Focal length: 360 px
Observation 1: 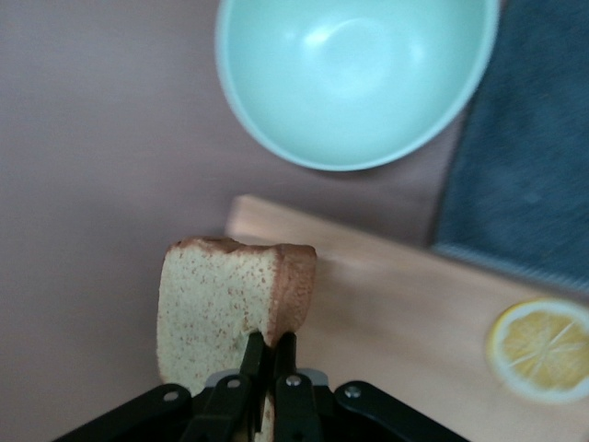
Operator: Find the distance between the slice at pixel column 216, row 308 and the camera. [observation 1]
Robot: The depth is 0.160m.
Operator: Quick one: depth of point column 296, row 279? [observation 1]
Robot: 0.150m from the camera.
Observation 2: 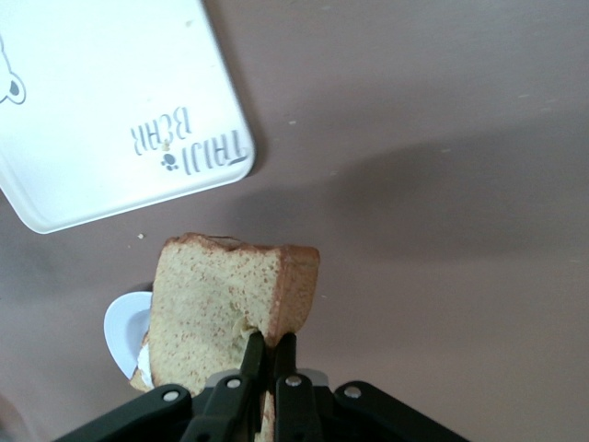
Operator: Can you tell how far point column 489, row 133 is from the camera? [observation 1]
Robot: I'd say 0.202m.
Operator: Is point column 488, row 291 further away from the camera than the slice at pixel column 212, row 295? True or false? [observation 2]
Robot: True
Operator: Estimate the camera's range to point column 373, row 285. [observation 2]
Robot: Point column 373, row 285 sits about 0.367m away.
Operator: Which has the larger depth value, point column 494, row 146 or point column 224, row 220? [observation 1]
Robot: My answer is point column 224, row 220.
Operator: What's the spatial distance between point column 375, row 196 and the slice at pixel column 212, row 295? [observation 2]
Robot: I'd say 0.207m.
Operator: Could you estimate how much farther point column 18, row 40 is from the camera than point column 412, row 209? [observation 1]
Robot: Around 0.077m, I think.
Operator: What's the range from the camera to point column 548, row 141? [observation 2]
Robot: That's 0.268m.
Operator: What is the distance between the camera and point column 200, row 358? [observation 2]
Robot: Depth: 0.156m.
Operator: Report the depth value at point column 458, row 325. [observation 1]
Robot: Somewhere near 0.215m.
